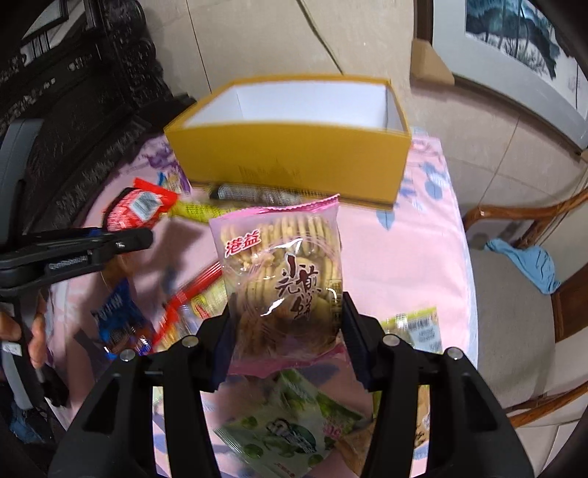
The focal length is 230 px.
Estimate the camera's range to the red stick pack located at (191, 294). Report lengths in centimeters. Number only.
22.9
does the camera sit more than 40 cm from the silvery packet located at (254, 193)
Nope
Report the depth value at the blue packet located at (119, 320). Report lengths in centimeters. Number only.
20.8
